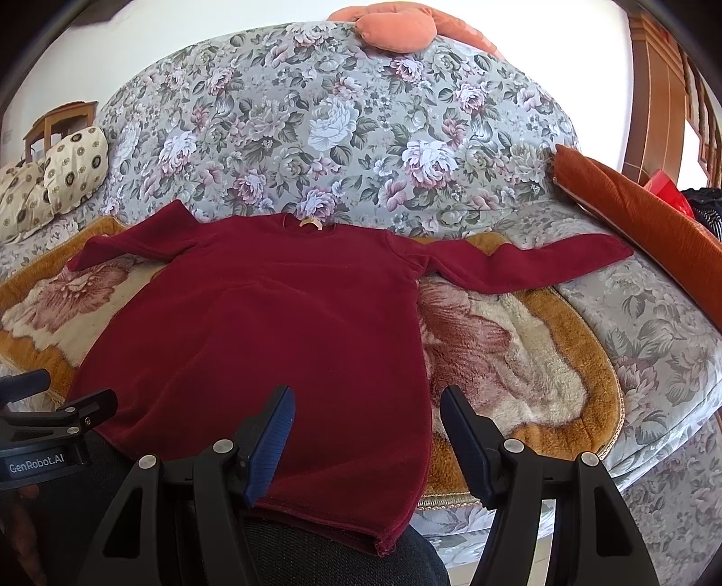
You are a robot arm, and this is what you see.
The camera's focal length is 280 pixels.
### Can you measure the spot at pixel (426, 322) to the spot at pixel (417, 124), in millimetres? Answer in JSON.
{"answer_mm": 467}

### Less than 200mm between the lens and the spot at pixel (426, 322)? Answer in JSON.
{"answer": false}

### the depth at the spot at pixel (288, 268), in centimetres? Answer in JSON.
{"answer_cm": 33.9}

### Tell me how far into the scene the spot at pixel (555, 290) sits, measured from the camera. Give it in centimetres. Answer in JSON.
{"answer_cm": 32.8}

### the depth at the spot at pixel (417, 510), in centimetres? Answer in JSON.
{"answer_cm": 17.4}

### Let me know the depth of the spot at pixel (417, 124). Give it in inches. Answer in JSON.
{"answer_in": 19.0}

